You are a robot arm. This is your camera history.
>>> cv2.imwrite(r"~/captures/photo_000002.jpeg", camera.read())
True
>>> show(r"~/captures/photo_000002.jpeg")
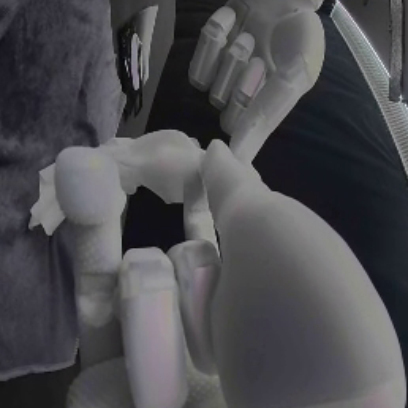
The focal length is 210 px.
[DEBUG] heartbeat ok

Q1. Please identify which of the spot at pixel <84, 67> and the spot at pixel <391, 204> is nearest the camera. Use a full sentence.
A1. Out of the spot at pixel <84, 67> and the spot at pixel <391, 204>, closest to the camera is the spot at pixel <84, 67>.

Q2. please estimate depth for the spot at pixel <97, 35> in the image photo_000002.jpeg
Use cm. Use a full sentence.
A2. The spot at pixel <97, 35> in the image photo_000002.jpeg sits 19.8 centimetres from the camera.

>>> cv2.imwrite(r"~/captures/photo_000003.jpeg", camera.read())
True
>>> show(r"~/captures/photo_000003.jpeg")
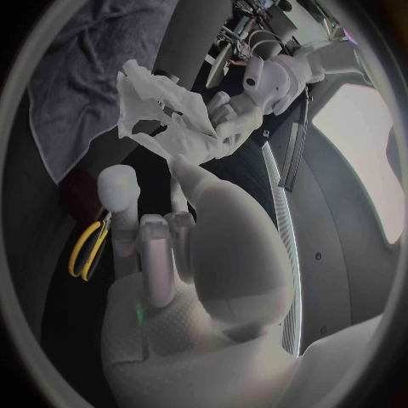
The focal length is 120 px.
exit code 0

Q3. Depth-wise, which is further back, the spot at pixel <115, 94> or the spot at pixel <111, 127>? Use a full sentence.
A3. Comparing the spot at pixel <111, 127> and the spot at pixel <115, 94>, the more distant object is the spot at pixel <111, 127>.

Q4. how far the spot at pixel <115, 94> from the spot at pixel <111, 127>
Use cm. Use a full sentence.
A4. The vector from the spot at pixel <115, 94> to the spot at pixel <111, 127> has a length of 6.7 centimetres.

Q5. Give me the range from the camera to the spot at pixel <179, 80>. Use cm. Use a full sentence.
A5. Looking through the camera, the spot at pixel <179, 80> is about 36.1 centimetres away.

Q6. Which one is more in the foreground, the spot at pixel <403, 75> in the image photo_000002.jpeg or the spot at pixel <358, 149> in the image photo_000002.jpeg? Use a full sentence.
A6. Of the spot at pixel <358, 149> in the image photo_000002.jpeg and the spot at pixel <403, 75> in the image photo_000002.jpeg, the one nearer the lens is the spot at pixel <403, 75> in the image photo_000002.jpeg.

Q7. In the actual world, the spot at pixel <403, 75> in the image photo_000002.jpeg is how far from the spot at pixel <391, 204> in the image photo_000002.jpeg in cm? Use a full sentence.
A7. The actual distance between the spot at pixel <403, 75> in the image photo_000002.jpeg and the spot at pixel <391, 204> in the image photo_000002.jpeg is close to 78.4 centimetres.

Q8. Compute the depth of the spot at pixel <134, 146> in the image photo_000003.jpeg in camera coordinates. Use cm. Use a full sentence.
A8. The spot at pixel <134, 146> in the image photo_000003.jpeg has a depth from the camera of 35.7 centimetres.

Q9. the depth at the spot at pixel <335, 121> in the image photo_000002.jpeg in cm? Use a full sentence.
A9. The z-distance from the camera to the spot at pixel <335, 121> in the image photo_000002.jpeg is 111.0 centimetres.

